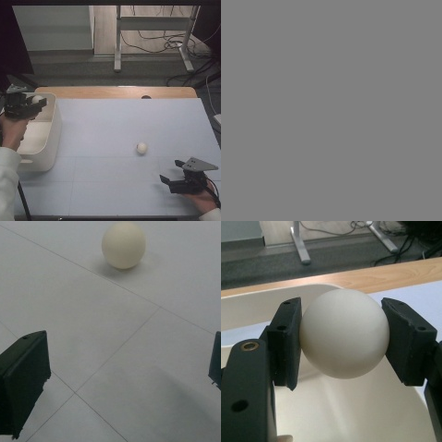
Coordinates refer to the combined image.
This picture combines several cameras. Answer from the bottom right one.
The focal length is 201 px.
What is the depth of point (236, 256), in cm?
157.2
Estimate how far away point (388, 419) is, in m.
0.165
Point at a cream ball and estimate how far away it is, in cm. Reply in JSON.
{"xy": [343, 333], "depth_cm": 9.0}
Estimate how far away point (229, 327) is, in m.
0.180
